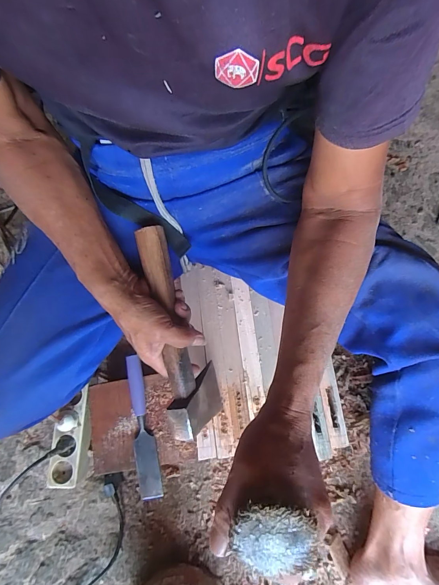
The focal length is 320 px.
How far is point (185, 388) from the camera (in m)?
0.400
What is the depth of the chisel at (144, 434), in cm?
54.8
